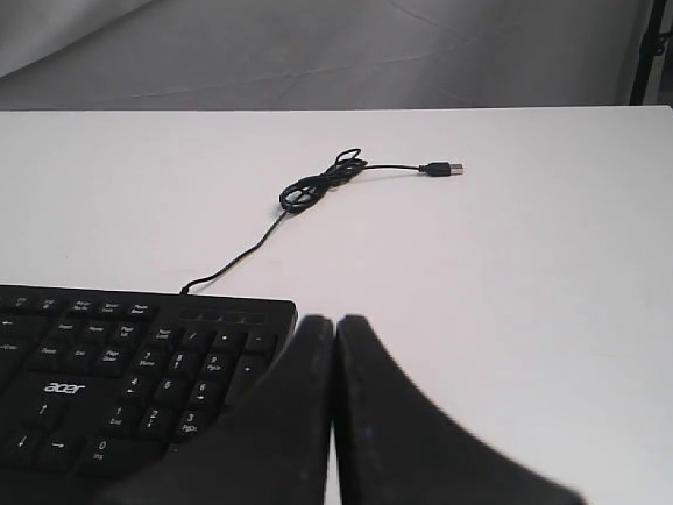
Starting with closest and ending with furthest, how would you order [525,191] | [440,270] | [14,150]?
[440,270] → [525,191] → [14,150]

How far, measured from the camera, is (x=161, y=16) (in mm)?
975

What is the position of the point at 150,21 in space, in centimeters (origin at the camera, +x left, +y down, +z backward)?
(32.2, -40.1, -98.0)

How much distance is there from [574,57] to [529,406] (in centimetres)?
83.9

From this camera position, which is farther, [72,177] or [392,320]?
[72,177]

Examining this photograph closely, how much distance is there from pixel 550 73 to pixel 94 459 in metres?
0.958

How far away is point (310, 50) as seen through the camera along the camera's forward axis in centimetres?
100.1

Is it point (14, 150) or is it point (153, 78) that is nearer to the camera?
point (14, 150)

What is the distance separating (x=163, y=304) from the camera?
352 millimetres

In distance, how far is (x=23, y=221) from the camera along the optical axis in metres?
0.482

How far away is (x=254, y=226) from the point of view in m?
0.463

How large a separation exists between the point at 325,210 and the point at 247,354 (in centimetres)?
18.9

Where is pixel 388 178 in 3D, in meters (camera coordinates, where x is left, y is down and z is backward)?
(-0.047, -0.067, -0.520)

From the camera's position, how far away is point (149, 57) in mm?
1016

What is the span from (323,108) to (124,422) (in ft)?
2.796

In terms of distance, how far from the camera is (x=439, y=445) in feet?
0.227

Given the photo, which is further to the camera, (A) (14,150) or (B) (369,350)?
(A) (14,150)

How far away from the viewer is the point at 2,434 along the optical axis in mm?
280

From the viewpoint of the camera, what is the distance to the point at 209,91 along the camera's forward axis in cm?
104.7

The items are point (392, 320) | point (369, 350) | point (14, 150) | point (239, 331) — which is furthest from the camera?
point (14, 150)

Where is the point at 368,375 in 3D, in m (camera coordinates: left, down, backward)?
(-0.005, 0.019, -0.090)

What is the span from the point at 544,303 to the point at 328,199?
198 mm

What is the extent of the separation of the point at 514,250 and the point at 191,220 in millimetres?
257
